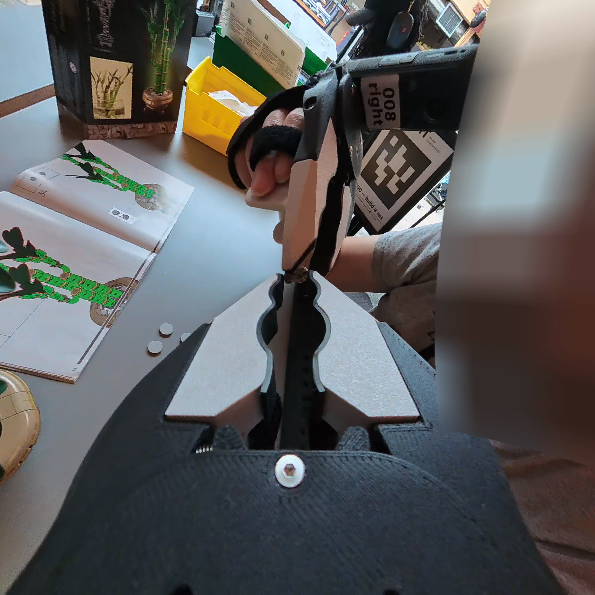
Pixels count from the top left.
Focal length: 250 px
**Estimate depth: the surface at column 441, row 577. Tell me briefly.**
Depth: 3.8 centimetres.

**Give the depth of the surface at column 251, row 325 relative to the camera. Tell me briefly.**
I'd estimate 9.4 centimetres.

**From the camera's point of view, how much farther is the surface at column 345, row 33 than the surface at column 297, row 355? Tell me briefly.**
257.4 centimetres behind.

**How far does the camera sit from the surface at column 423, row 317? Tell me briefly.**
38.5 centimetres from the camera.

